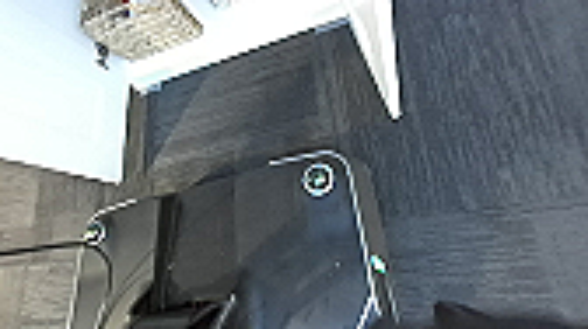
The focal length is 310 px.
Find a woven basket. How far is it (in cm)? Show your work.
Position in the image: (141, 22)
Edges: (85, 33), (201, 33)
Apparent span = 201 − 85 = 116 px
Physical span ≈ 35.6 cm
Distance = focal length × physical span ÷ apparent span = 310 × 35.6 ÷ 116 = 95.1 cm
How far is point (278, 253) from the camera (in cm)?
52.4
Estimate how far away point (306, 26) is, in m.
0.927
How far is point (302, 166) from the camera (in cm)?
56.1
